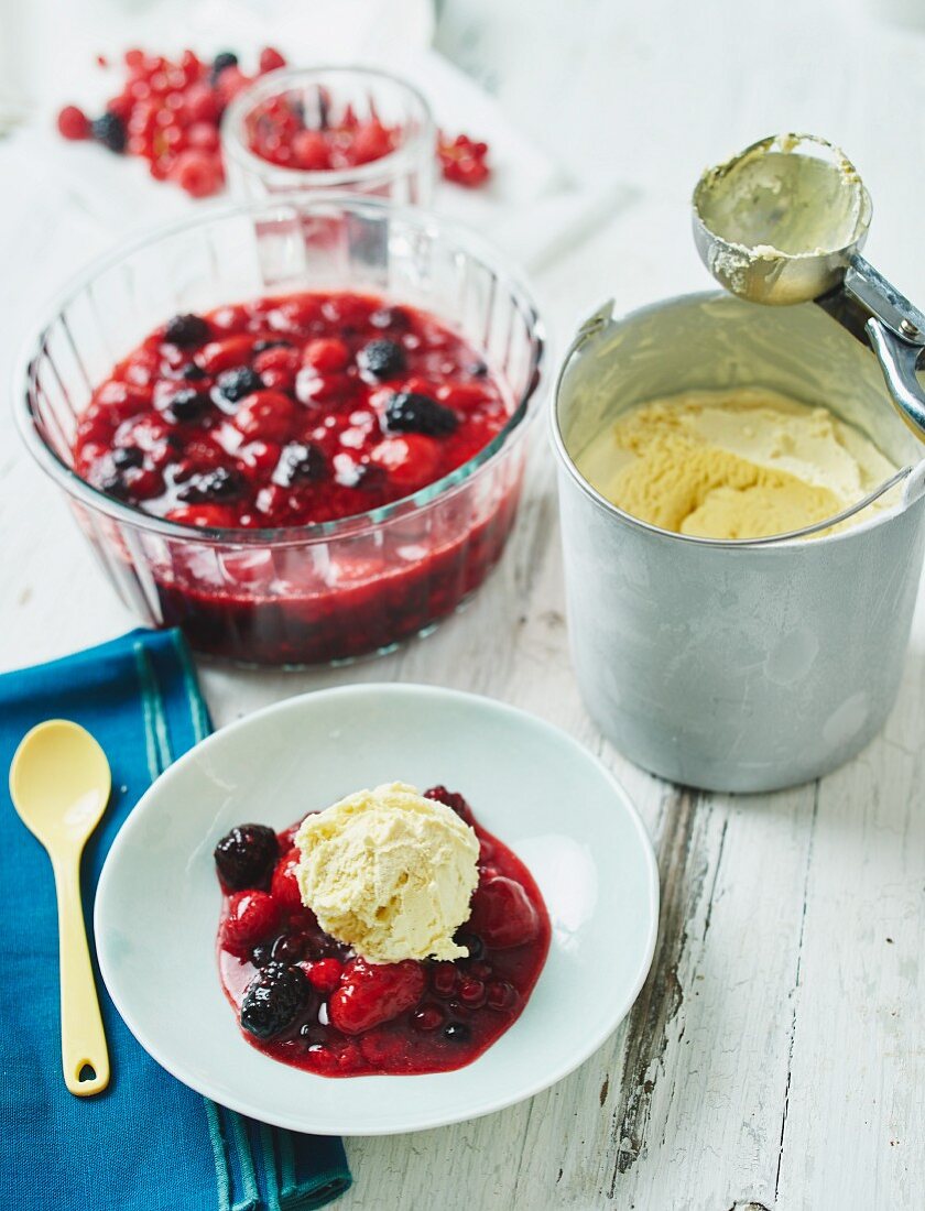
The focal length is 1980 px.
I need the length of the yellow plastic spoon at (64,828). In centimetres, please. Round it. I'd say 13 centimetres.
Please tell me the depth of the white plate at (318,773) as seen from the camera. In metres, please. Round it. It's about 0.71 metres away.
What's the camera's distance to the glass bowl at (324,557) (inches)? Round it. 29 inches, roughly.
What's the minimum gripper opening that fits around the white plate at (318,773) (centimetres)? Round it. Close to 19 centimetres.
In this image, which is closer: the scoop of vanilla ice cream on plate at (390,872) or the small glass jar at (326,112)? The scoop of vanilla ice cream on plate.
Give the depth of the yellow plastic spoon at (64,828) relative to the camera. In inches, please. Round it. Depth: 28 inches.
